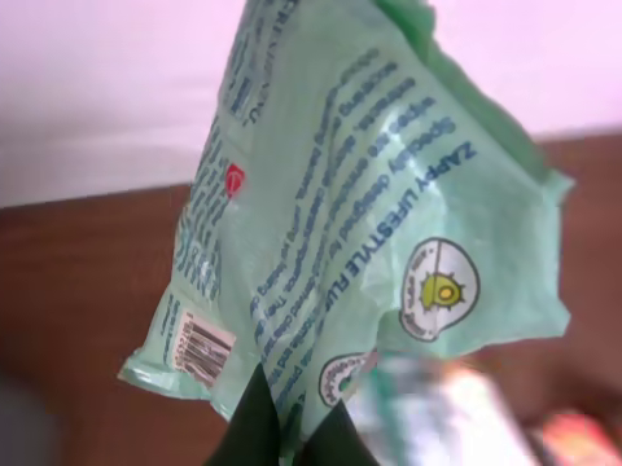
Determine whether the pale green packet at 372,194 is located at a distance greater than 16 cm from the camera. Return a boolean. False
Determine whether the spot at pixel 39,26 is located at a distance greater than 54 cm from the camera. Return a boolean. False
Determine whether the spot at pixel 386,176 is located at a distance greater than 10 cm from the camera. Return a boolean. False
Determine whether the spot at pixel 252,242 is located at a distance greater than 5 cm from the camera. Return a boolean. True
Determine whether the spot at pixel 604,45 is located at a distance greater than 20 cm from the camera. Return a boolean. True
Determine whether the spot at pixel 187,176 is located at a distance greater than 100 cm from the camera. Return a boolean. False
